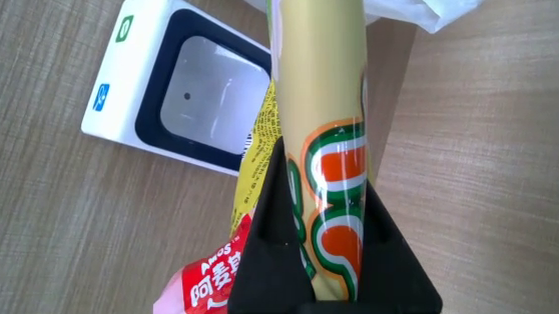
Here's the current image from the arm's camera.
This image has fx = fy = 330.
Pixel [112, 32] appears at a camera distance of 244 millimetres.
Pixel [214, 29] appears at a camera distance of 238 millimetres.
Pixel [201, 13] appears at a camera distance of 229 millimetres.
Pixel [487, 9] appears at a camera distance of 336 millimetres.
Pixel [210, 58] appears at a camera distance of 245 millimetres.
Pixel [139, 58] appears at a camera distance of 216 millimetres.
